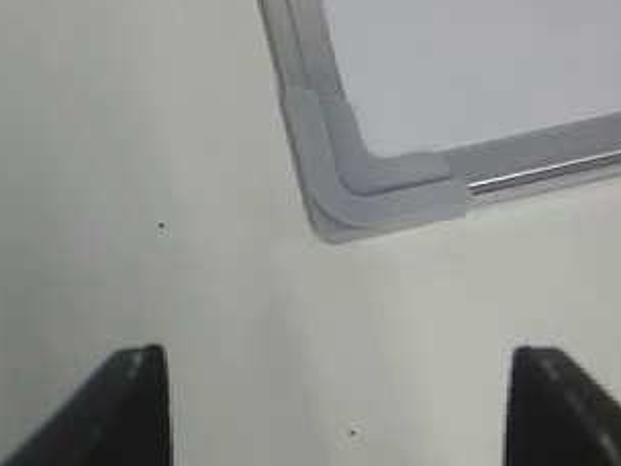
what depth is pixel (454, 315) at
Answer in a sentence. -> Pixel (454, 315) appears at a camera distance of 31.3 centimeters.
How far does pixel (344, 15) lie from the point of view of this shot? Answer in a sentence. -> Relative to the camera, pixel (344, 15) sits at a depth of 32.7 centimeters.
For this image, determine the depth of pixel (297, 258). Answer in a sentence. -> The range from the camera to pixel (297, 258) is 31.5 centimeters.
